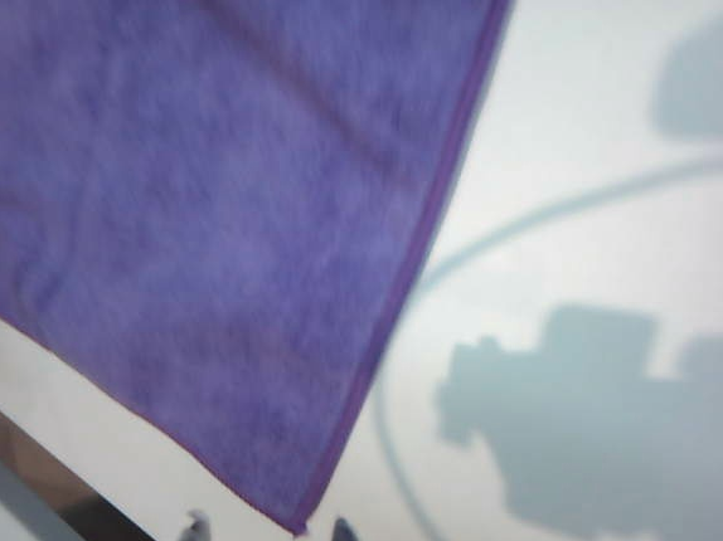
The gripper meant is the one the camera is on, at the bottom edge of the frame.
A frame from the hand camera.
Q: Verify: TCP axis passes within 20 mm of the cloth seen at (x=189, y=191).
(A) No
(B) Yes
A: A
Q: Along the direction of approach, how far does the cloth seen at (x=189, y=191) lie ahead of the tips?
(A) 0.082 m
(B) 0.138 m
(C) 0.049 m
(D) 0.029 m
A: B
